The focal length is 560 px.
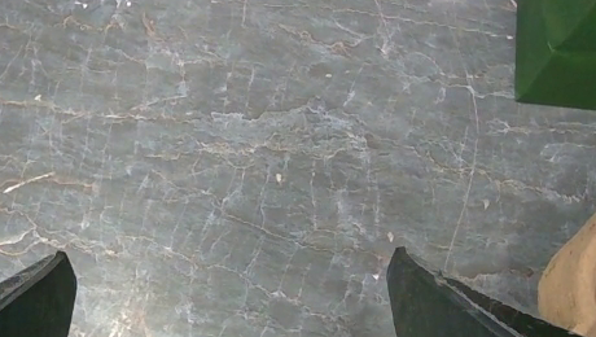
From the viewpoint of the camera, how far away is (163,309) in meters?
0.307

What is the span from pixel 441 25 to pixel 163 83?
181mm

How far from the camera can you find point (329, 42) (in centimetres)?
37.0

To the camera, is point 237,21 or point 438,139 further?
point 237,21

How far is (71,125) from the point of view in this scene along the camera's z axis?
13.73 inches

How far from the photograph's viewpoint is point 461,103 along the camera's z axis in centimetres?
35.4

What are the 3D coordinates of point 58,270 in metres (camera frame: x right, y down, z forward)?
(-0.058, 0.025, 0.130)

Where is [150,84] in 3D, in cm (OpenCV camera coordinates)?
(-9.6, -5.4, 35.9)

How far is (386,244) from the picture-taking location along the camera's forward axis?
0.321 metres

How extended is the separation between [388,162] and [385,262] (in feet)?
0.197

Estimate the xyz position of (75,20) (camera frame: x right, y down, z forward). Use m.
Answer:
(-0.154, -0.102, 0.378)

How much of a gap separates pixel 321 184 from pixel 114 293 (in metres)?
0.136

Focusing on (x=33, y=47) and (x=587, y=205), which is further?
(x=33, y=47)

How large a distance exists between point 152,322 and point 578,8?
0.266 m

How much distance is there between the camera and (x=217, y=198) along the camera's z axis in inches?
13.02

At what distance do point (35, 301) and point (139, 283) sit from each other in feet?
0.673

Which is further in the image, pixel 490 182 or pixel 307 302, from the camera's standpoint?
pixel 490 182

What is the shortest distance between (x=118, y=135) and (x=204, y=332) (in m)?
0.135

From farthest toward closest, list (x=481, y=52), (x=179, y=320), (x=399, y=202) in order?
1. (x=481, y=52)
2. (x=399, y=202)
3. (x=179, y=320)

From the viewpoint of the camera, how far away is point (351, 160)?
13.38 inches

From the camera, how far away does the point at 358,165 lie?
13.33 inches

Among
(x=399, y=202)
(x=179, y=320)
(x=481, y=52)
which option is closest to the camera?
(x=179, y=320)

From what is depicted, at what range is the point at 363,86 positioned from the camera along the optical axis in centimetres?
35.8
